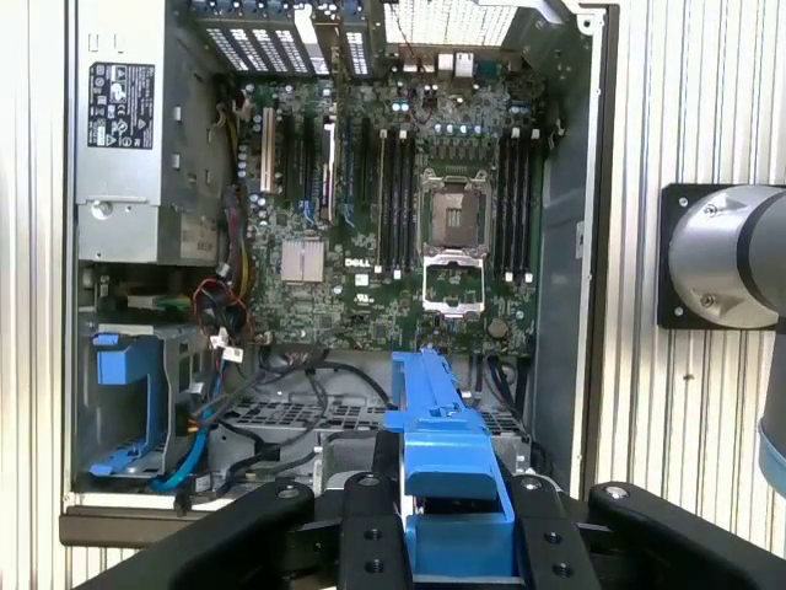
> would the motherboard at (391, 191) be more than 61 cm across
(yes/no)
No
> I'm trying to figure out if the motherboard at (391, 191) or the blue bracket at (448, 449) is closer to the camera. Which?
The blue bracket
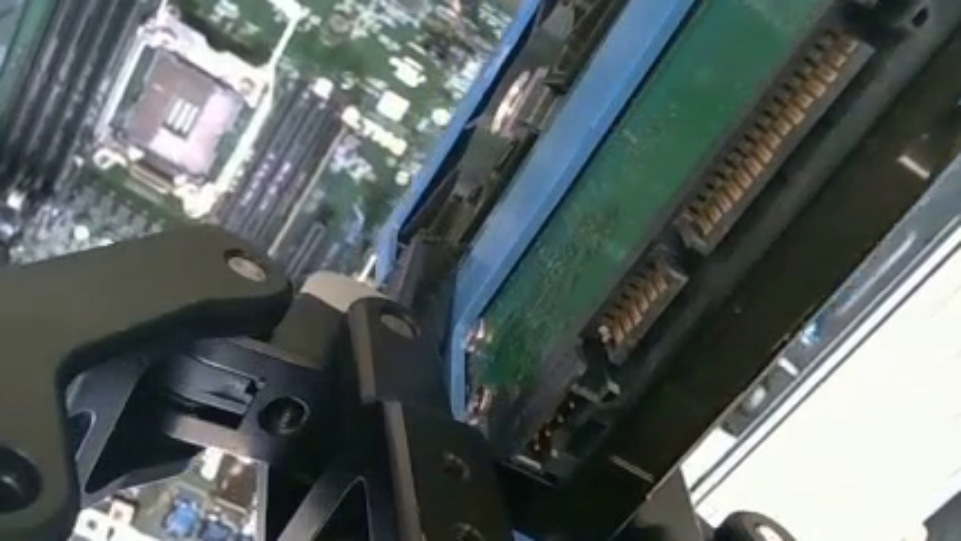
> would the square processor socket at (184, 112) be more than 2.3 cm across
(yes/no)
Yes
